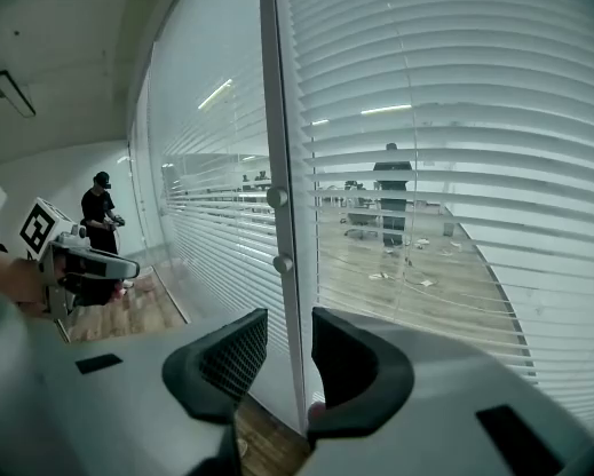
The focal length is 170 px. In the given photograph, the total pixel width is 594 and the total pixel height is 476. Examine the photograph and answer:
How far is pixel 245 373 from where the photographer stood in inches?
3.17

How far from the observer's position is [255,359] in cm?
8.8

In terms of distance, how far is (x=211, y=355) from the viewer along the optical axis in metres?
0.06

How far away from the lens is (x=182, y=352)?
53 millimetres

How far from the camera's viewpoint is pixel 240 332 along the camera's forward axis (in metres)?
0.08

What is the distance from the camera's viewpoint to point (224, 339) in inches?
2.63

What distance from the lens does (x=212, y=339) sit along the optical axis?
64mm

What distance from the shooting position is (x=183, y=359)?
0.161 ft

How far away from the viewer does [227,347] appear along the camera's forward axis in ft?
0.22
